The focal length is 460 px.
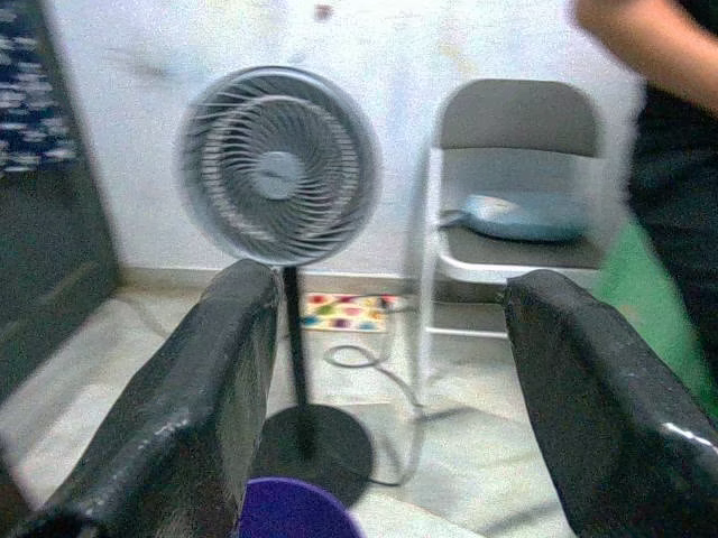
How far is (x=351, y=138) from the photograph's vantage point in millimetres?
592

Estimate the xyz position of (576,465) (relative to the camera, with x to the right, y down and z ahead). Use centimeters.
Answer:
(3.4, 3.1, 7.1)

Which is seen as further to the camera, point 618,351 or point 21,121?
point 21,121

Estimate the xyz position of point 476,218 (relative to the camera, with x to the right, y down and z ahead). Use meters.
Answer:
(0.271, -0.111, 1.062)

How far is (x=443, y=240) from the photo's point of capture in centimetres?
103.8

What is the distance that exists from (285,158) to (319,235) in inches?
4.50

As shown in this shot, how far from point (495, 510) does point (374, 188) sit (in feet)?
2.19

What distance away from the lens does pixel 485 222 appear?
104.9 centimetres

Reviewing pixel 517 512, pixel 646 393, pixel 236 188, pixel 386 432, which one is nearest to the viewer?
pixel 646 393

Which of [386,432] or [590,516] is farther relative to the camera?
[386,432]

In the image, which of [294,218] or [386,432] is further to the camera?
[386,432]

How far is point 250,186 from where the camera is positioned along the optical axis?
0.63 meters

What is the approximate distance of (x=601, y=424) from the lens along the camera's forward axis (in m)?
0.06

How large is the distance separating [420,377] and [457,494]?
0.31m

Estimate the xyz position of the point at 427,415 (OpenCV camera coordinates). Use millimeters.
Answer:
(160, 350, 1069)

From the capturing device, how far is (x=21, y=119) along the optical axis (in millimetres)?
1113

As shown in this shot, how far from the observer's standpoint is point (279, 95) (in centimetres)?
59.2

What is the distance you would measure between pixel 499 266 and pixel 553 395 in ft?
2.95

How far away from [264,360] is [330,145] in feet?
1.82

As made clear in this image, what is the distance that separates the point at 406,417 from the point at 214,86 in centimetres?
80.7

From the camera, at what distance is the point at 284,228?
640 millimetres

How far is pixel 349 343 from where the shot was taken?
1.30 m

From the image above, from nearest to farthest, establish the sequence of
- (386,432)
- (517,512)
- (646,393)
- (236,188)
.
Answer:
(646,393) → (236,188) → (517,512) → (386,432)
